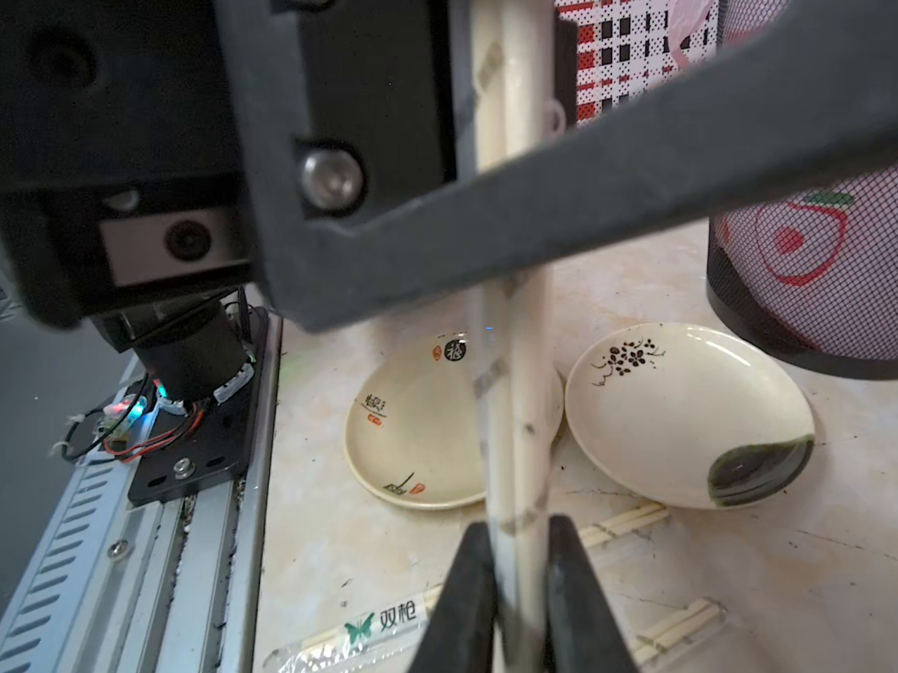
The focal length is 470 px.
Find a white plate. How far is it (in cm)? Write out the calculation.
Location: (689, 416)
Endpoints: (566, 409), (812, 422)
Span in pixels = √((812 − 566)² + (422 − 409)²) = 246 px
Actual span ≈ 15.3 cm
Distance = focal length × actual span / span in pixels = 470 × 15.3 / 246 = 29.2 cm
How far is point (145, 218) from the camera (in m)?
0.07
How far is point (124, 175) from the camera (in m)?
0.06
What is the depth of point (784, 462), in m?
0.27
